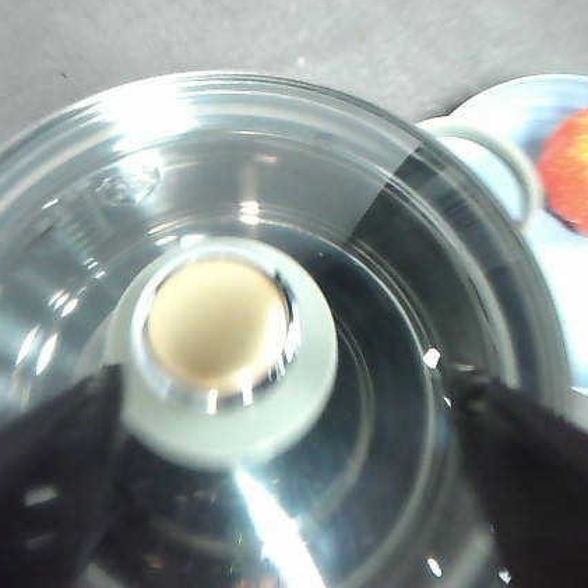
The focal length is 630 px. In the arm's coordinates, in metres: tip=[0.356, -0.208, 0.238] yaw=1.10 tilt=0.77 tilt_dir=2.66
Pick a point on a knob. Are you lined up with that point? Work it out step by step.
Knob: pixel (218, 326)
Spot straight below the gripper: (284, 428)
Gap right in the picture: about -0.019 m
Gap up in the picture: about 0.024 m
Picture right, in the arm's axes = (cos(yaw), sin(yaw)) = (cos(1.10), sin(1.10)) = (0.454, 0.891)
Picture up, in the arm's axes = (-sin(yaw), cos(yaw)) = (-0.891, 0.454)
Move = gap right * picture right + gap up * picture up = -0.019 * (0.454, 0.891) + 0.024 * (-0.891, 0.454) = (-0.030, -0.006) m
New position = tip + move = (0.356, -0.208) + (-0.030, -0.006) = (0.326, -0.214) m
Distance to move = sqrt((-0.030)^2 + (-0.006)^2) = 0.031 m
Lined up (within 0.02 m)? 0.031 >= 0.02, so no
